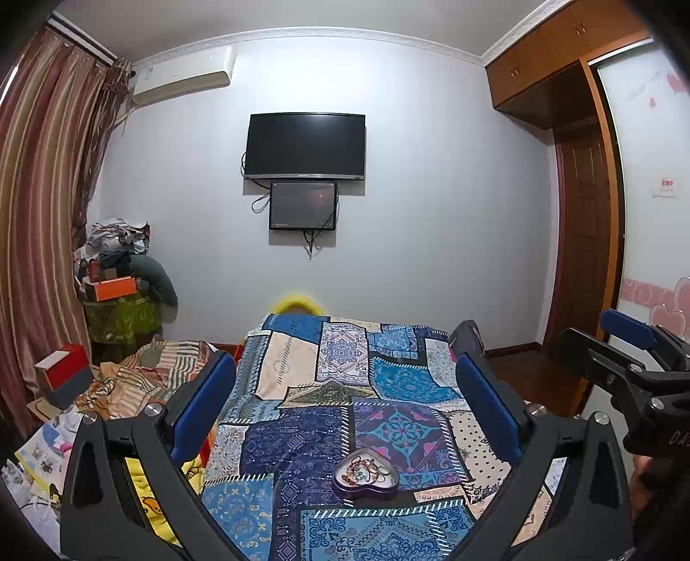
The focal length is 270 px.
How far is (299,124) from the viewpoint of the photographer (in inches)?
56.34

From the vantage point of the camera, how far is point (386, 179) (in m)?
1.61

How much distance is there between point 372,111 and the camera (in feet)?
5.01

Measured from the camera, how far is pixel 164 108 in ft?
4.43

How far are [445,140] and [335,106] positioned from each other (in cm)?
80.1

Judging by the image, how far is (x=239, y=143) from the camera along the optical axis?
4.853ft

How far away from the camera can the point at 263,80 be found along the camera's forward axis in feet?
4.63

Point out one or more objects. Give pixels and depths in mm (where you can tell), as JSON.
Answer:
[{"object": "orange box", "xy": [114, 289]}, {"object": "blue patchwork bedspread", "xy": [341, 389], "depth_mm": 625}, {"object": "TV", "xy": [305, 146], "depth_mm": 1460}, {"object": "striped blanket", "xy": [151, 367], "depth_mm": 863}, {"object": "red box", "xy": [63, 371]}, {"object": "purple heart-shaped tin", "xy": [365, 474], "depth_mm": 333}]

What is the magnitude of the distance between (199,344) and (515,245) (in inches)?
87.32

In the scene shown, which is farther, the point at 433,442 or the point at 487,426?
the point at 433,442

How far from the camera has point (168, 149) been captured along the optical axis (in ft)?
4.65

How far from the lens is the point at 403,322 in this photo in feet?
5.88

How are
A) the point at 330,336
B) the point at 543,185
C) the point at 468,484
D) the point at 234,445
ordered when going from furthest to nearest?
the point at 543,185 → the point at 330,336 → the point at 234,445 → the point at 468,484

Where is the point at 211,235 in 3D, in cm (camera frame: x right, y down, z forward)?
(-87.9, -27.6, 155.9)

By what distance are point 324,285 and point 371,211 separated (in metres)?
0.56

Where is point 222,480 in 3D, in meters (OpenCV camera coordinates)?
(-0.224, 0.366, 0.337)

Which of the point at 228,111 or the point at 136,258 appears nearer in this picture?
the point at 136,258

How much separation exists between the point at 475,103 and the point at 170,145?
2311 millimetres
